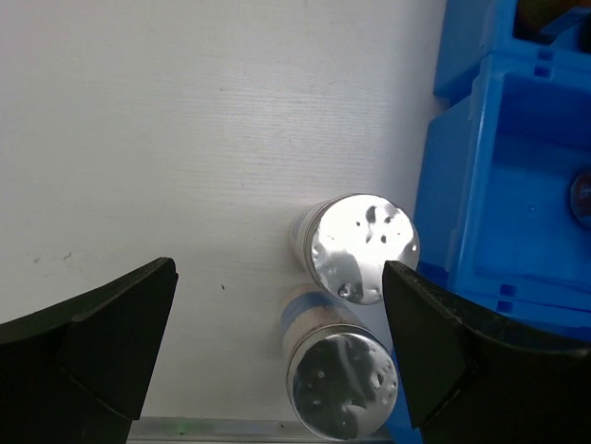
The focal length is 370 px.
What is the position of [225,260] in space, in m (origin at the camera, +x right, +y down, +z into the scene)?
(-0.062, 0.035, 0.331)

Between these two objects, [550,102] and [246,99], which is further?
[246,99]

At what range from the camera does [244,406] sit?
0.33m

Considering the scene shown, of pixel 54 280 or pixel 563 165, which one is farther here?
pixel 563 165

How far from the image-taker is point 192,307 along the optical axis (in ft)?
1.08

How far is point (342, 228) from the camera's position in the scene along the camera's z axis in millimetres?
190

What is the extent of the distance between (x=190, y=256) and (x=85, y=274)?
9.2 cm

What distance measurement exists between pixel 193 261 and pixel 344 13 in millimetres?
262

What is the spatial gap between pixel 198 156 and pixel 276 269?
0.399ft

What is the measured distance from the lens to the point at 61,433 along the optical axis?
3.11 inches

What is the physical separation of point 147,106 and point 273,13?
0.454 ft

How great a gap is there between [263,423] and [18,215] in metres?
0.28

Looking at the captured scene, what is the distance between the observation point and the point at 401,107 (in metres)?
0.34

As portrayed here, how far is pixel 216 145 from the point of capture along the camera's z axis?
32.9 centimetres

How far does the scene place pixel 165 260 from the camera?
144 mm

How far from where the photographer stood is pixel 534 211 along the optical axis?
355mm

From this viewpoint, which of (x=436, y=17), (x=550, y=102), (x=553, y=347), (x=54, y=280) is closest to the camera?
(x=553, y=347)

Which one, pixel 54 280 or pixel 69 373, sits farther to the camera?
pixel 54 280

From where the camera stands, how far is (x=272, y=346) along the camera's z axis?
335mm

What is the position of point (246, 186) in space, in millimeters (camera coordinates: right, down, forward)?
(-43, -31, 332)

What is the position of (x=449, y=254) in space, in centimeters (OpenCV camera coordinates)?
(10.2, 2.1, 24.7)

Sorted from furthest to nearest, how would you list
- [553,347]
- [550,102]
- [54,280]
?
1. [54,280]
2. [550,102]
3. [553,347]

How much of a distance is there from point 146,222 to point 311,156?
6.17 inches
